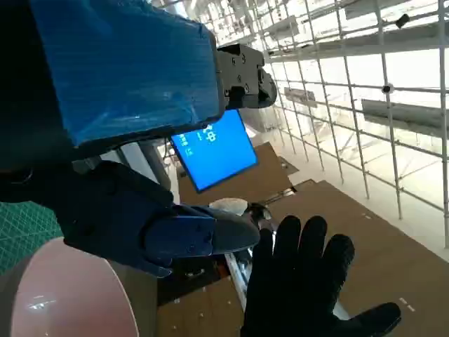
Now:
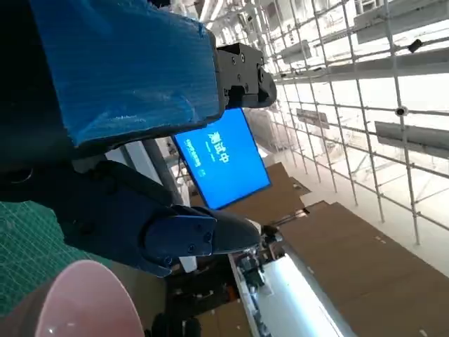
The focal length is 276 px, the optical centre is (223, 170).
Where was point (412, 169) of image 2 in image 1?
[396, 146]
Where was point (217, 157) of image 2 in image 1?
[204, 136]
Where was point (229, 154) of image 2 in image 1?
[215, 132]
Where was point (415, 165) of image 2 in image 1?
[400, 142]
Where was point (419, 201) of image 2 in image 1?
[403, 177]
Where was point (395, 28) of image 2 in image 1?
[382, 3]
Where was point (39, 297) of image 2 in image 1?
[16, 274]
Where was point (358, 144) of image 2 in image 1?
[345, 122]
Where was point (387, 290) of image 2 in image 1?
[371, 262]
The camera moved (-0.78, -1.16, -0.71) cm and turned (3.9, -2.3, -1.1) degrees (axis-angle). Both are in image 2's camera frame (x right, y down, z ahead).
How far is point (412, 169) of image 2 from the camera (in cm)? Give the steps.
Match in image 1: (396, 146)
Lens distortion: small
With the camera's turn undone = (396, 146) rotated by (-3.9, 2.3, 1.1) degrees = (412, 168)
Parallax in y = 168 - 169 = -1 px, too small to triangulate
Depth: about 298.1 cm
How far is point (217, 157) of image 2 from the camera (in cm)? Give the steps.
Match in image 1: (204, 136)
Lens distortion: small
With the camera's turn undone = (204, 136) rotated by (-3.9, 2.3, 1.1) degrees = (216, 155)
Parallax in y = 155 - 157 = -2 px, too small to triangulate
Depth: about 131.3 cm
